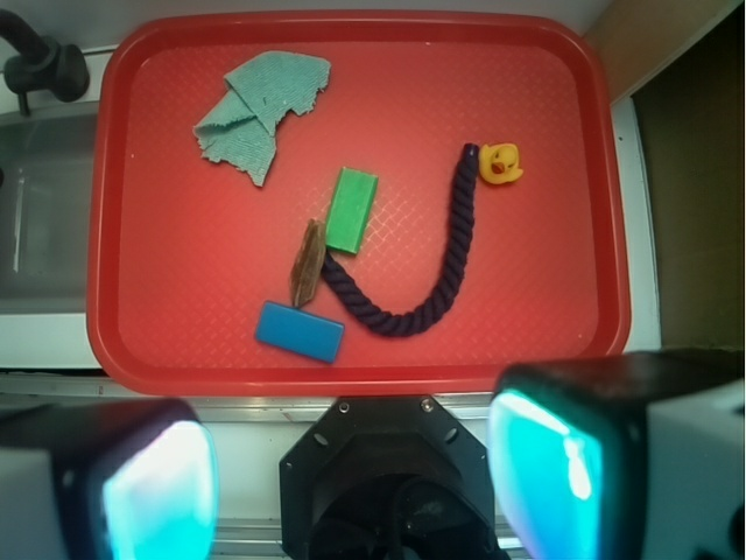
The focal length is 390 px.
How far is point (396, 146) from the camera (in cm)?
30.2
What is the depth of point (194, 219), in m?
0.295
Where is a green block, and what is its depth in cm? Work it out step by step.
Pixel: (351, 209)
Endpoints: (338, 250), (361, 171)
Span in pixels = √((361 − 338)² + (250 − 171)²) = 82 px
Actual span ≈ 6.2 cm
Depth = focal length × actual span / span in pixels = 390 × 6.2 / 82 = 29.5 cm
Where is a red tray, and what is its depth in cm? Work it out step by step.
Pixel: (176, 292)
Endpoints: (92, 204), (620, 204)
Span in pixels = 620 − 92 = 528 px
Actual span ≈ 41.0 cm
Depth = focal length × actual span / span in pixels = 390 × 41.0 / 528 = 30.3 cm
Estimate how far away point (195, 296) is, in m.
0.291
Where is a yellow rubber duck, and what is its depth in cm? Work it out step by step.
Pixel: (501, 162)
Endpoints: (479, 164), (519, 164)
Span in pixels = 519 − 479 = 40 px
Actual span ≈ 3.0 cm
Depth = focal length × actual span / span in pixels = 390 × 3.0 / 40 = 29.2 cm
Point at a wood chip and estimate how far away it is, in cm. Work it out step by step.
Pixel: (307, 263)
Endpoints: (295, 307), (321, 221)
Span in pixels = √((321 − 295)² + (307 − 221)²) = 90 px
Actual span ≈ 6.6 cm
Depth = focal length × actual span / span in pixels = 390 × 6.6 / 90 = 28.6 cm
